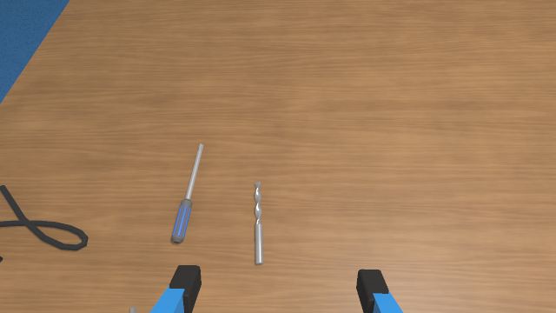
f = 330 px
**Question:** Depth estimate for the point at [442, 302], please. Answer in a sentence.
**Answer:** I'd estimate 0.293 m.

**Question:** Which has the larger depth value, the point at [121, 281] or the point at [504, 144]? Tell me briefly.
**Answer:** The point at [504, 144], by depth.

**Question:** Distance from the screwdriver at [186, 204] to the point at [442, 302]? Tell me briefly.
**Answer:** Roughly 0.263 m.

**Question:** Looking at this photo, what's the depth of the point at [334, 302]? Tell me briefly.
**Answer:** About 0.298 m.

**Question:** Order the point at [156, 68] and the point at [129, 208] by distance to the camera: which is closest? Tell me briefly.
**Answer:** The point at [129, 208], I think.

